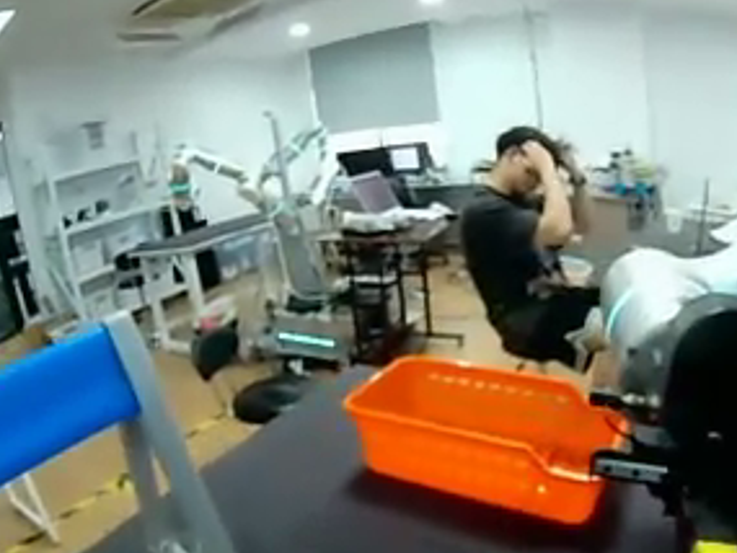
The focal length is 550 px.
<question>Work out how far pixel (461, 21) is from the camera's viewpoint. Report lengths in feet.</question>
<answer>Approx. 17.2 feet</answer>
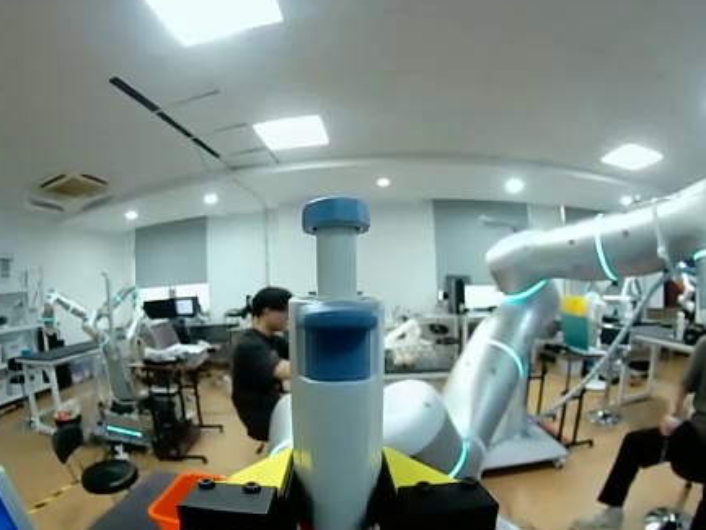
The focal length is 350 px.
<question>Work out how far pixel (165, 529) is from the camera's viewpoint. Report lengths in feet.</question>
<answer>Approx. 1.2 feet</answer>
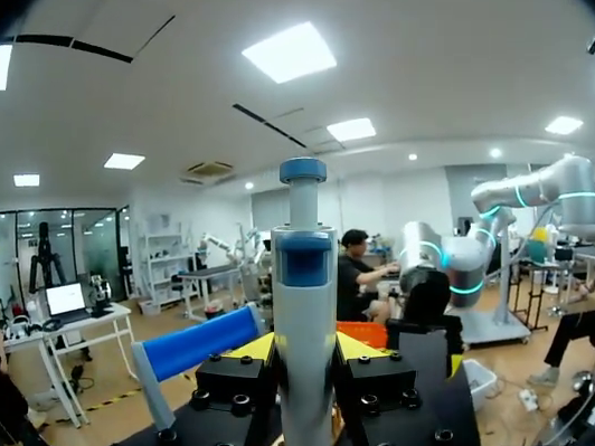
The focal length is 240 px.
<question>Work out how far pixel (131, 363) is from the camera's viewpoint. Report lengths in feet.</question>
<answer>Approx. 5.7 feet</answer>
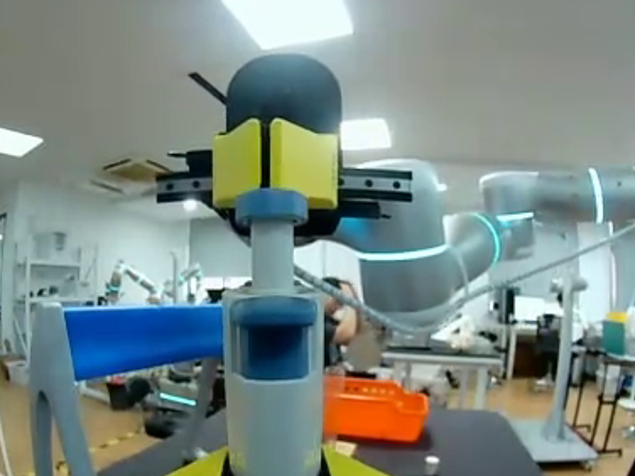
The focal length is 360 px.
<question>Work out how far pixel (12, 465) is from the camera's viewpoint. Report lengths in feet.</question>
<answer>Approx. 3.9 feet</answer>
